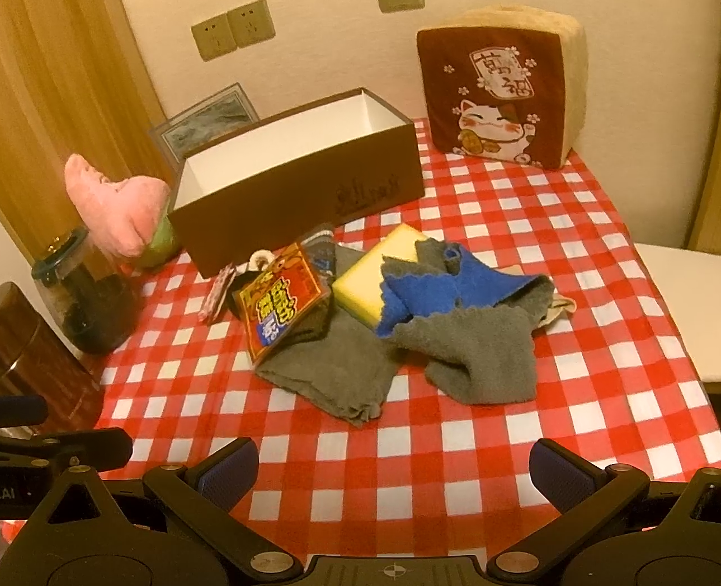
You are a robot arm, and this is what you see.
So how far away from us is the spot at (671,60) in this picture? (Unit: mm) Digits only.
623
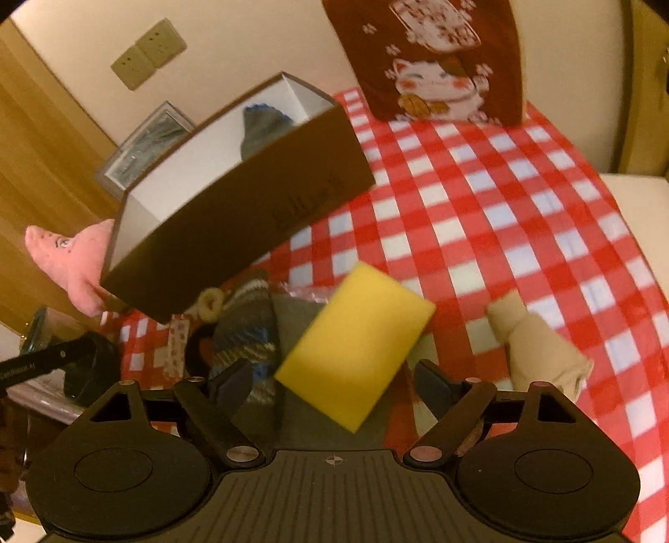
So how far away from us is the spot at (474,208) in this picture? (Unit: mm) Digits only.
288
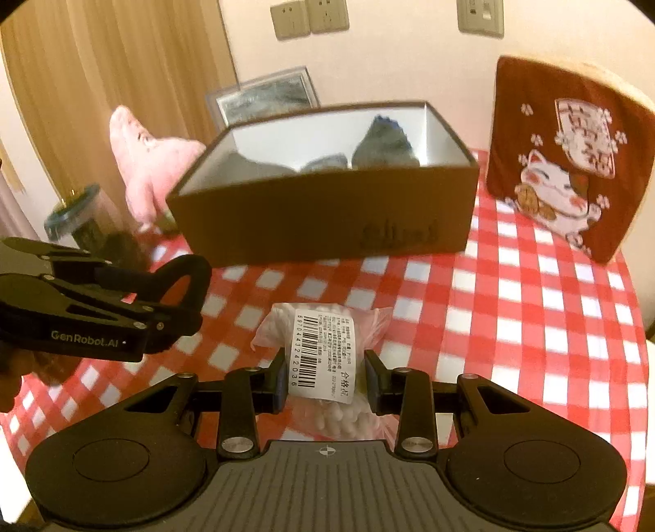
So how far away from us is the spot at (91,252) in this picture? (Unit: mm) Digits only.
321
